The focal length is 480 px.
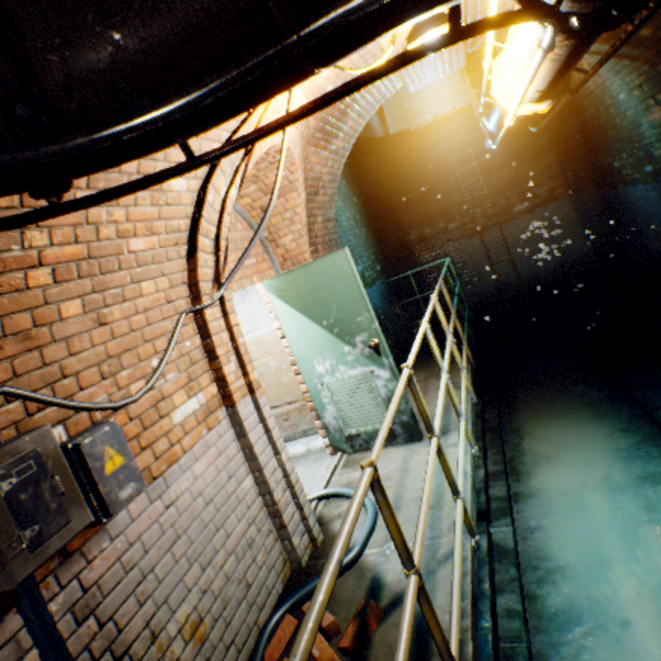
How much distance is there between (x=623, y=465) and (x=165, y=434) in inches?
179

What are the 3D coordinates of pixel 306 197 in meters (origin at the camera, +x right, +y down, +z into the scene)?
(-0.28, -1.55, 5.49)

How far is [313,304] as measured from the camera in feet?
16.6

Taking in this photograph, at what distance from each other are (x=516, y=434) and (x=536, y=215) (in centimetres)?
594

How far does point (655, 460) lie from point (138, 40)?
5.64m

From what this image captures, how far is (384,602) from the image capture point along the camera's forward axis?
122 inches

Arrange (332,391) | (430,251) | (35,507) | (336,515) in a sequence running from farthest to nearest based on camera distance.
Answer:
(430,251)
(332,391)
(336,515)
(35,507)

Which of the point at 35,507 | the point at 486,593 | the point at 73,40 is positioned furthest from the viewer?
the point at 486,593

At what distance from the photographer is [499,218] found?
1069 cm

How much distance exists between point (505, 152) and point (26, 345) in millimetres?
10394

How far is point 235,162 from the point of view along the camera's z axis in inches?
144

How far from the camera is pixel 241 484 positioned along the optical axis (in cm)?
356

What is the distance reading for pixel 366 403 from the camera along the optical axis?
5.14m

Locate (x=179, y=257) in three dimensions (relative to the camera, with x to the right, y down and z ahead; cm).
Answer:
(-106, -52, 336)

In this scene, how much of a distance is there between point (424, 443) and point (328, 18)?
14.6 ft

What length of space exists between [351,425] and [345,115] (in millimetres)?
3636

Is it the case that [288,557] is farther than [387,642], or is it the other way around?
[288,557]

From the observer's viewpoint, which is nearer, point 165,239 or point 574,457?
point 165,239

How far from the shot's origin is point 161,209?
3.08 meters

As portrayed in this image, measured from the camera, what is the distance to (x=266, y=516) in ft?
12.3

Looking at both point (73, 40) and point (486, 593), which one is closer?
point (73, 40)

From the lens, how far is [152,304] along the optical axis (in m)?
3.08

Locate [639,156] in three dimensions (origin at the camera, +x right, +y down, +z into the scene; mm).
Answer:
(4594, -2611, 7074)
